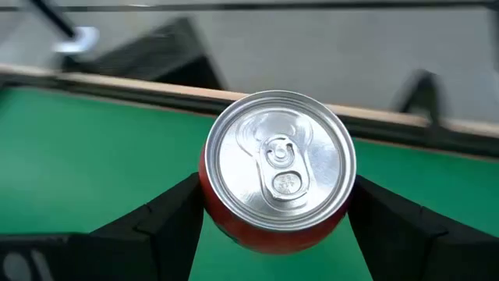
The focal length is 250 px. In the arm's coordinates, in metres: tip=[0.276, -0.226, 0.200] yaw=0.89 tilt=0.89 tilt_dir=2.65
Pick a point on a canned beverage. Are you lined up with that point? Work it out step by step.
Canned beverage: at (277, 162)
Where the gripper would land, going straight down: (277, 184)
Offset right in the picture: about 0.003 m
Offset up in the picture: about 0.000 m
Picture right, in the arm's axes = (cos(yaw), sin(yaw)) = (cos(0.89), sin(0.89)) = (0.629, 0.777)
Picture up, in the arm's axes = (-sin(yaw), cos(yaw)) = (-0.777, 0.629)
Move = offset right * picture right + offset up * picture up = 0.003 * (0.629, 0.777) + 0.000 * (-0.777, 0.629) = (0.002, 0.002) m
New position = tip + move = (0.276, -0.226) + (0.002, 0.002) = (0.278, -0.224) m
Length of the move = sqrt(0.002^2 + 0.002^2) = 0.003 m
Lined up (within 0.02 m)? 0.003 < 0.02, so yes
